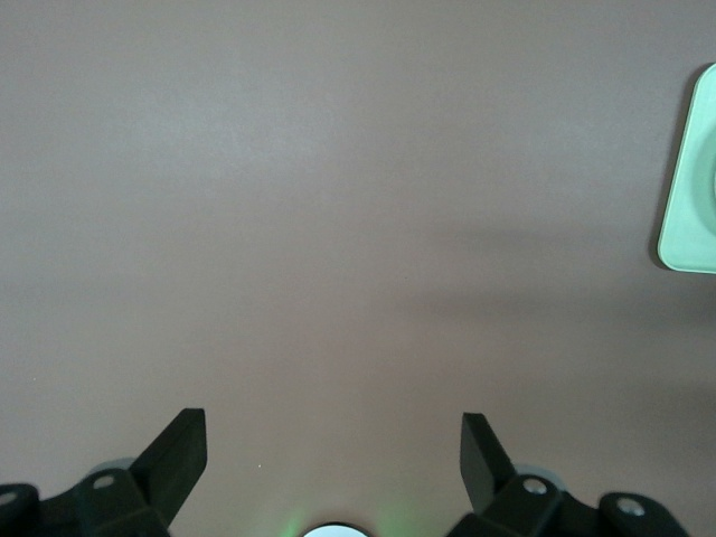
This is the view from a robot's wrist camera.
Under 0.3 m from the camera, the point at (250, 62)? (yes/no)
No

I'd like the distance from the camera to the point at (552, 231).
59.1 cm

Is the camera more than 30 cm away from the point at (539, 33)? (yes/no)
Yes

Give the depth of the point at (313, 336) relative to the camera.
63.5 cm

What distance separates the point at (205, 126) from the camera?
57.9 cm

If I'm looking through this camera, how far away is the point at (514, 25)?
53.8 cm

